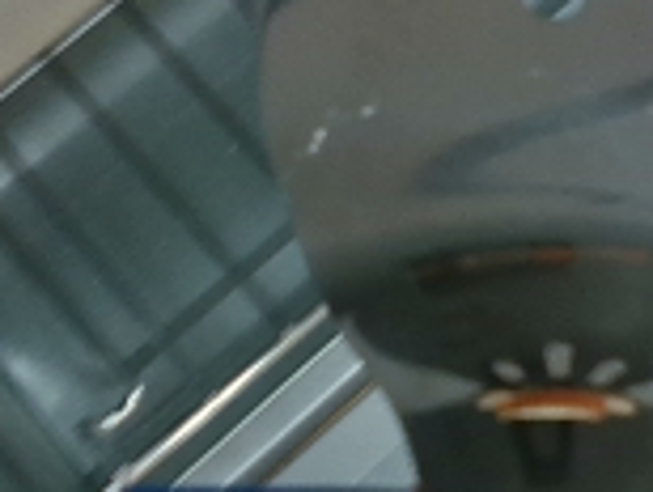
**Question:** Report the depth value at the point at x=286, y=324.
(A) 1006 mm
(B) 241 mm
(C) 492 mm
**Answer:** (B) 241 mm

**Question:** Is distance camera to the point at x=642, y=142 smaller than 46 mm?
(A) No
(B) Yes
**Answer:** (A) No

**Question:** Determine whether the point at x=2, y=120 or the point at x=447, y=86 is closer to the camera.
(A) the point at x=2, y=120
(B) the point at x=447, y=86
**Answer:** (B) the point at x=447, y=86

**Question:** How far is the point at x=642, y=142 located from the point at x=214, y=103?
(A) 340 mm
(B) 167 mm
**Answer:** (B) 167 mm

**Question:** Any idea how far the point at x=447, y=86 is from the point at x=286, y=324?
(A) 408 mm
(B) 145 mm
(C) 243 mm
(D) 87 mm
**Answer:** (B) 145 mm

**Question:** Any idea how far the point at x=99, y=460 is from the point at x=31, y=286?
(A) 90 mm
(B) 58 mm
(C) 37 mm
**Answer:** (C) 37 mm

